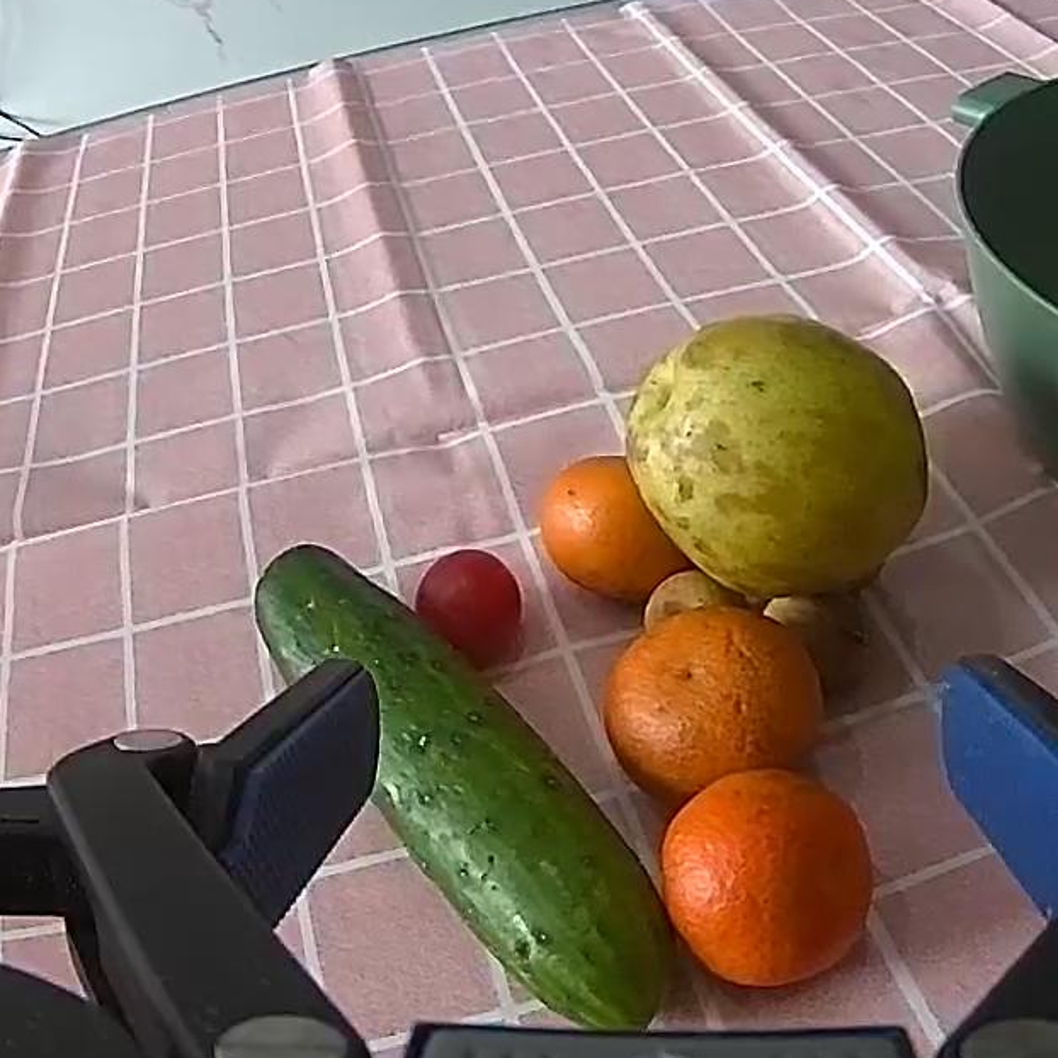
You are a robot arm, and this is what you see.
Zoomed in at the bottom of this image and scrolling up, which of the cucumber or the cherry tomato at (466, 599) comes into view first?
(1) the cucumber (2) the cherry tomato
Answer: (1)
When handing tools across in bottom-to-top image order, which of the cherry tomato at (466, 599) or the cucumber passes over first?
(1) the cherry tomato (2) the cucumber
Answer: (2)
